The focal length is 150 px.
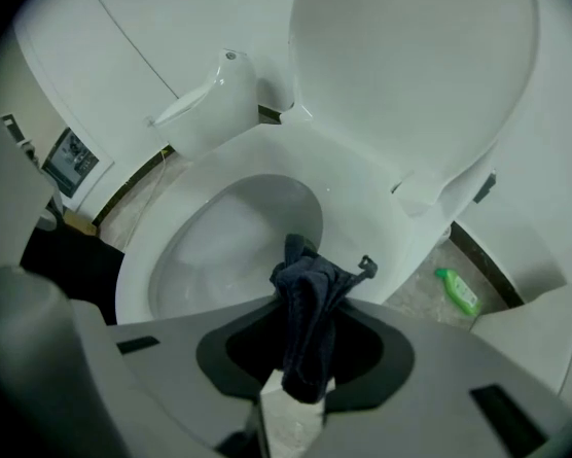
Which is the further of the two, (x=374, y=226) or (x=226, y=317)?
(x=374, y=226)

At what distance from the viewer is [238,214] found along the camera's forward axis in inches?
12.18

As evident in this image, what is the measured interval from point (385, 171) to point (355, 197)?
0.177 feet

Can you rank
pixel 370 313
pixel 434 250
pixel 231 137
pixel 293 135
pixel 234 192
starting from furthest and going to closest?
pixel 231 137, pixel 434 250, pixel 234 192, pixel 293 135, pixel 370 313

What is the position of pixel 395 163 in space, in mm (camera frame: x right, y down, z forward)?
(149, -90, 171)

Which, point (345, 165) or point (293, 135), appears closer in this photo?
point (345, 165)

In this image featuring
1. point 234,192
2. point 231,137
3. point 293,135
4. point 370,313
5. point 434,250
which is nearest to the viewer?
point 370,313

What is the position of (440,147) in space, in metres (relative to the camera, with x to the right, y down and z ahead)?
(0.174, -0.092, 0.112)

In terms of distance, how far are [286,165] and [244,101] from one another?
31.61 inches

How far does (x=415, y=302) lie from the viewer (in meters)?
0.411

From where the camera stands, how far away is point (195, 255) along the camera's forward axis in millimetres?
297

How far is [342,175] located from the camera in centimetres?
19.5

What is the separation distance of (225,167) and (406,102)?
29.4 cm

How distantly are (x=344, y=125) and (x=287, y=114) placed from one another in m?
0.120

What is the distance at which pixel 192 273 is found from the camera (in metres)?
0.287

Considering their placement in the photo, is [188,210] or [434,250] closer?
[188,210]

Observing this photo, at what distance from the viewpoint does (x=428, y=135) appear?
0.117 meters

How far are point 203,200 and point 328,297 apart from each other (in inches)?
10.37

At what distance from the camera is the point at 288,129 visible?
0.242 metres

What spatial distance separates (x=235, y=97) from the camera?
66.6cm

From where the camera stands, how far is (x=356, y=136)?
0.676 feet

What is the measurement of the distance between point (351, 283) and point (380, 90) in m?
0.233

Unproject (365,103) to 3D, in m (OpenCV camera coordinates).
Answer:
(0.109, -0.179, 0.163)
